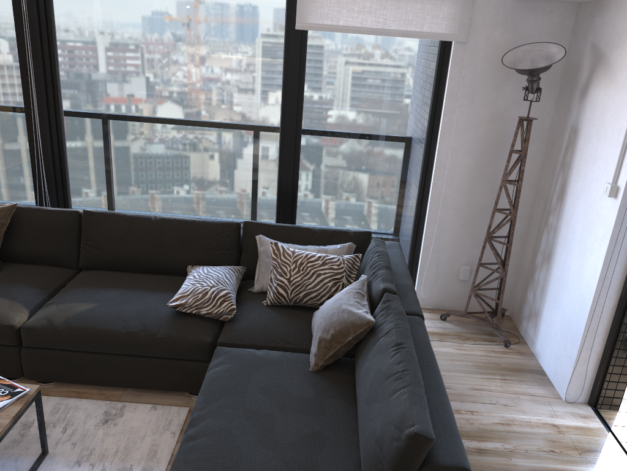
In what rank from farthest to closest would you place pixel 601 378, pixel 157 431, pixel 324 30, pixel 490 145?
pixel 490 145
pixel 324 30
pixel 601 378
pixel 157 431

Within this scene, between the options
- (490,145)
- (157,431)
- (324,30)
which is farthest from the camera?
(490,145)

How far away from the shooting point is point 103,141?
3.63 meters

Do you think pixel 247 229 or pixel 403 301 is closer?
pixel 403 301

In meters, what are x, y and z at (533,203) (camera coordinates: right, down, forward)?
(1.46, -0.26, 3.60)

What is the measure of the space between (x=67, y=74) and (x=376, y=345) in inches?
106

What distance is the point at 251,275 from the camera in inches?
128

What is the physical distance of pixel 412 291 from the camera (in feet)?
9.14

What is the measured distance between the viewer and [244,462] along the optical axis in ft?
6.15

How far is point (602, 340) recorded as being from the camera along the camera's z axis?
111 inches

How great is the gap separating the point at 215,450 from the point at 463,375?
1.72m

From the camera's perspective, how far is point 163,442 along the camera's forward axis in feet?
8.05

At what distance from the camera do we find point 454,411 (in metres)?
2.82

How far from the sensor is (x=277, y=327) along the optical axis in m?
2.75

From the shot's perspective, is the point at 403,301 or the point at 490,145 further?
the point at 490,145

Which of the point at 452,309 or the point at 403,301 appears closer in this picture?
the point at 403,301

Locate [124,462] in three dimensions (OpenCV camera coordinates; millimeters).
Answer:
(-809, 936, 2326)

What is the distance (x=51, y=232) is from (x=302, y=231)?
1.50 meters

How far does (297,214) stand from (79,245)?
1404mm

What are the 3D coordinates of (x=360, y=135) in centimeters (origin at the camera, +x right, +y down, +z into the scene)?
(31, -71, 356)

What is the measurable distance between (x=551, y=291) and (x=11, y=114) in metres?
3.61

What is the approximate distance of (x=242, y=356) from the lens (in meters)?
2.50

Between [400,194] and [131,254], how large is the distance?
178 centimetres
